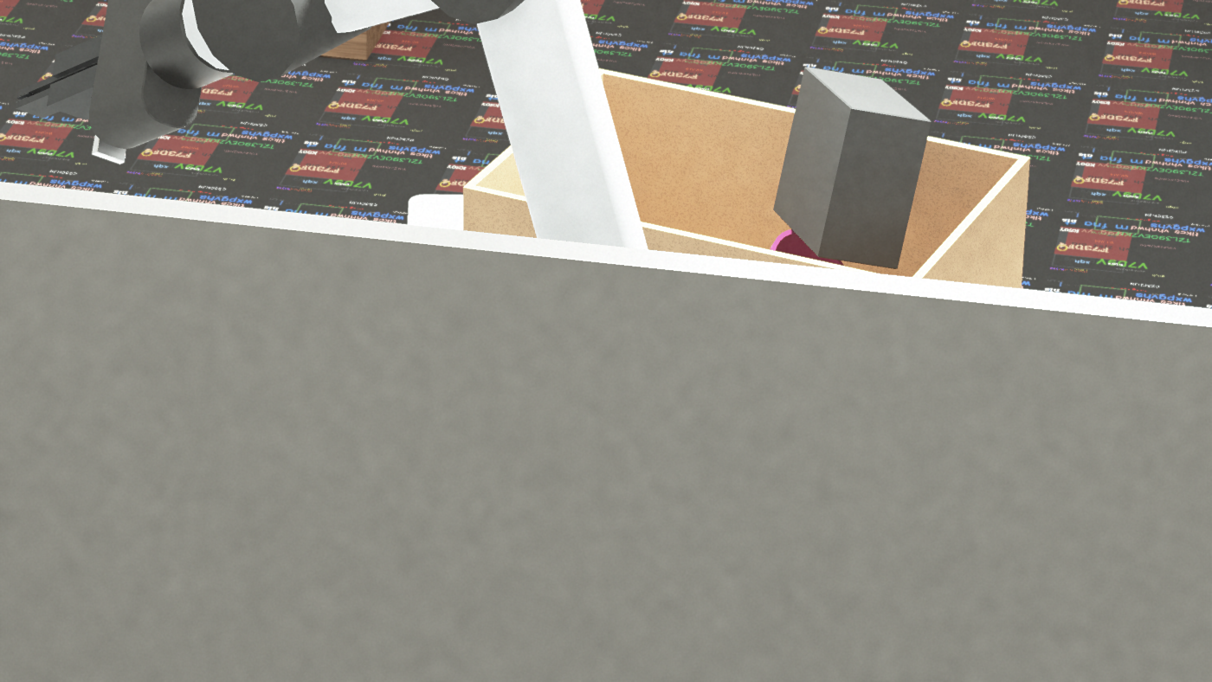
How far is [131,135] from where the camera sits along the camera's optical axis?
2630 mm

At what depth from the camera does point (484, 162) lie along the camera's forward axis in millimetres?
4794

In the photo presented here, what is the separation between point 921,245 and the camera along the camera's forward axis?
286.2cm

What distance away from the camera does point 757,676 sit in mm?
2379

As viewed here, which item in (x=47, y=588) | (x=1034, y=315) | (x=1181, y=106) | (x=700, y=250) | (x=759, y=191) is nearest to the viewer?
(x=1034, y=315)

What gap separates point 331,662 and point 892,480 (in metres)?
0.339

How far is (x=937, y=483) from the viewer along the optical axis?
2303mm

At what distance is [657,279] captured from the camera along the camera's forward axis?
2.281 m

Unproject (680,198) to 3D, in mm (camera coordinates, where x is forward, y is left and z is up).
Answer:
(2925, -49, 94)

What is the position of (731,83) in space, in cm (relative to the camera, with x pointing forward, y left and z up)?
(498.6, -14.1, 28.9)

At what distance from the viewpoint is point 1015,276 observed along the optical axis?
2.832 metres

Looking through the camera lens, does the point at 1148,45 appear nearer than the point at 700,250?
No

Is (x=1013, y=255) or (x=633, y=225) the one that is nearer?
(x=633, y=225)

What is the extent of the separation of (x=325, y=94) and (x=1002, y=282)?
2.218 m

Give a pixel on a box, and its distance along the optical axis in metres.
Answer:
(851, 168), 2.704 metres

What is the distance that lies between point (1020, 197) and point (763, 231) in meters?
0.190

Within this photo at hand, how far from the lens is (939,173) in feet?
9.296

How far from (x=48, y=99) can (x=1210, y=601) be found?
0.819m
